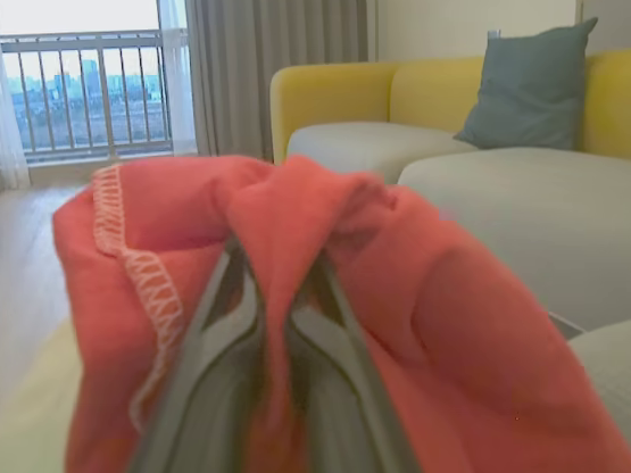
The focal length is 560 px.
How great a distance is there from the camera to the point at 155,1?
3522mm

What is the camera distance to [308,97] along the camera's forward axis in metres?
3.037

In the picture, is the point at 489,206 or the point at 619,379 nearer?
the point at 619,379

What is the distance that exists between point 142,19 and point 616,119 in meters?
2.950

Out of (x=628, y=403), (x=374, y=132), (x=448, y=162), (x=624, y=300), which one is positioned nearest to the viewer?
(x=628, y=403)

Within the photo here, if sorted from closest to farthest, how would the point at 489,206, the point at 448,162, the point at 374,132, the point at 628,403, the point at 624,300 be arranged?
the point at 628,403 < the point at 624,300 < the point at 489,206 < the point at 448,162 < the point at 374,132

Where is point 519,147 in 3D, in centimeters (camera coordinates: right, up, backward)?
(68.3, 30.3, -189.3)

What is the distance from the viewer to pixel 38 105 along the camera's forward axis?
135.98 inches

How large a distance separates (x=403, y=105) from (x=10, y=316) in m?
2.167

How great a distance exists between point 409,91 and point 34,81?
7.713 feet

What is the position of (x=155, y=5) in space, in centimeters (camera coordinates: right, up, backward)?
(-106.6, 153.4, -352.7)

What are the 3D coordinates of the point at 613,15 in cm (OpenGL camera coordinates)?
(108.2, 80.3, -198.9)

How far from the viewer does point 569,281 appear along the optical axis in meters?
1.198

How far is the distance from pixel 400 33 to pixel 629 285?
297.9 centimetres

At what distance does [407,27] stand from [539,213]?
2.638 meters

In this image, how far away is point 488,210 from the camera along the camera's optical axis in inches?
56.66

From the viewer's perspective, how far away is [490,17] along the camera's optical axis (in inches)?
109.25

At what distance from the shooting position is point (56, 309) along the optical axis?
5.352ft

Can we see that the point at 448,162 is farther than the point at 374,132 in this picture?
No

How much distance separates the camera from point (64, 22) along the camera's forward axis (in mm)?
3357

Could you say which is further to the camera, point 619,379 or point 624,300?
point 624,300

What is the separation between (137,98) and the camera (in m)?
3.684

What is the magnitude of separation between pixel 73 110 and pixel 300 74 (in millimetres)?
1620
